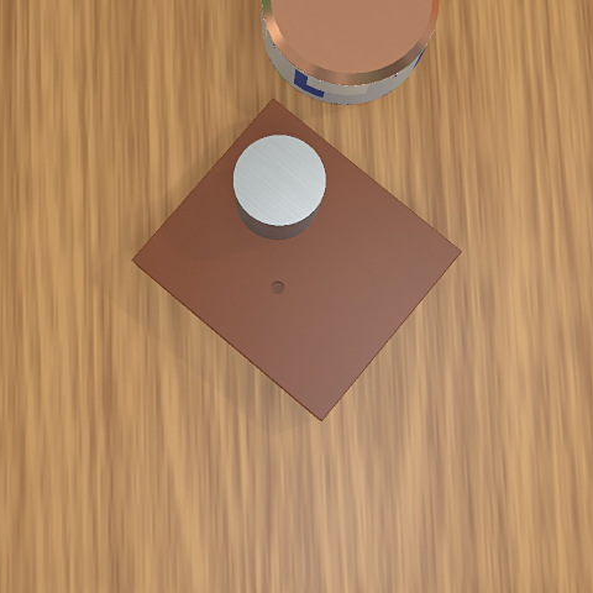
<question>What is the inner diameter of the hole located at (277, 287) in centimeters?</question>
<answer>0.6 cm</answer>
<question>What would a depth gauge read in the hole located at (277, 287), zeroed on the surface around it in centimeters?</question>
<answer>0.3 cm</answer>
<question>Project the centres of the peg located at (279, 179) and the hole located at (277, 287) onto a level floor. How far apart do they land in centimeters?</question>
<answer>4.3 cm</answer>
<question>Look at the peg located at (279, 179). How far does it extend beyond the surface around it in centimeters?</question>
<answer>3.4 cm</answer>
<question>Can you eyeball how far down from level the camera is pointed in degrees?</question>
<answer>83°</answer>
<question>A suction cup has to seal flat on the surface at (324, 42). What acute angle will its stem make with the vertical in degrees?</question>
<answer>0°</answer>
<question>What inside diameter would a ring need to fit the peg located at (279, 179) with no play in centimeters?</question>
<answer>4.0 cm</answer>
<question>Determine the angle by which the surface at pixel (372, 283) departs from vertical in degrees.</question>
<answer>90°</answer>
